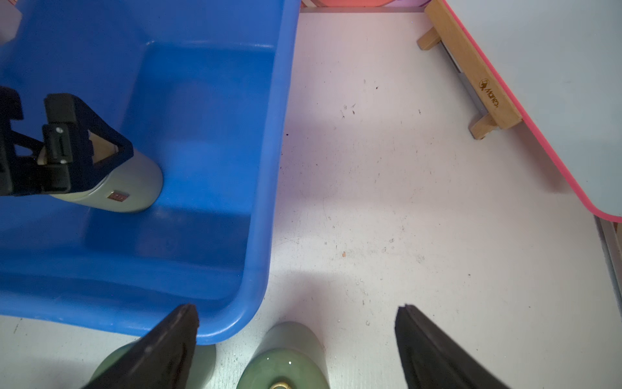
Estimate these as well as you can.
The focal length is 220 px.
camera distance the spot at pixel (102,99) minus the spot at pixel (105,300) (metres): 0.156
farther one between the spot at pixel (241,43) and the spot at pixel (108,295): spot at pixel (241,43)
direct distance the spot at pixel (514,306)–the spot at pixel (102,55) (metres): 0.632
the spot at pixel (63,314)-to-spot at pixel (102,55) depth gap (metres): 0.161
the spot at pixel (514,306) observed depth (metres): 0.260
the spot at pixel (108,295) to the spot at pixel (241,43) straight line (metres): 0.366
